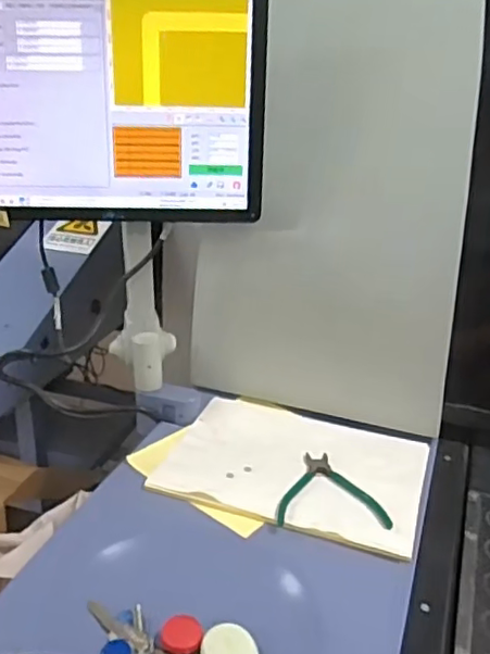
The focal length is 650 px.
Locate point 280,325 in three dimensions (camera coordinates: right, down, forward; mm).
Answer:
(52, -3, 952)

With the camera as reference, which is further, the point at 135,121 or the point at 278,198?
the point at 278,198

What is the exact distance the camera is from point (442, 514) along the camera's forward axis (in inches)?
30.12

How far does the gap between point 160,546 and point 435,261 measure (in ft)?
1.615

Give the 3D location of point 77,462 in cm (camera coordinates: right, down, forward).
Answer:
(-46.2, 37.3, 178.7)

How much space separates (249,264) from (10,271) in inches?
33.17

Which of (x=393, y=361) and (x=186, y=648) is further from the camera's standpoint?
(x=393, y=361)

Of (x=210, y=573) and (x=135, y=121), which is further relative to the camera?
(x=135, y=121)

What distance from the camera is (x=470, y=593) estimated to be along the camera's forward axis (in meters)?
0.659

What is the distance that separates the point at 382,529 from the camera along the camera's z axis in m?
0.723

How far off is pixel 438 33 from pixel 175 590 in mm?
739

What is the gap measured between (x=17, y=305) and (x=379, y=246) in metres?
0.921

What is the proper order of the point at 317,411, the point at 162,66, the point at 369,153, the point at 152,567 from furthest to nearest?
the point at 317,411, the point at 369,153, the point at 162,66, the point at 152,567

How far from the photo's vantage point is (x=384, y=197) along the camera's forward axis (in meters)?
0.869

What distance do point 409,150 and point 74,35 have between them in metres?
0.439

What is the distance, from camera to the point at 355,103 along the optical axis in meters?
0.866

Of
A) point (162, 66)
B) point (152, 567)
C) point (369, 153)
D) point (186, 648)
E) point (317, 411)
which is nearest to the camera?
point (186, 648)

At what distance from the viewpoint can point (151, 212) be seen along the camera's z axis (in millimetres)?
829

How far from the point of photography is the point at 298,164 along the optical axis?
2.925ft

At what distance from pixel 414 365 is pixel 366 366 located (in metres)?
0.067

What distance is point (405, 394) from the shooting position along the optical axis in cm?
91.2

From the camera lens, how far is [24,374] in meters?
1.471

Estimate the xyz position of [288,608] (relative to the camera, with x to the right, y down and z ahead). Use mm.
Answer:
(42, 272, 638)
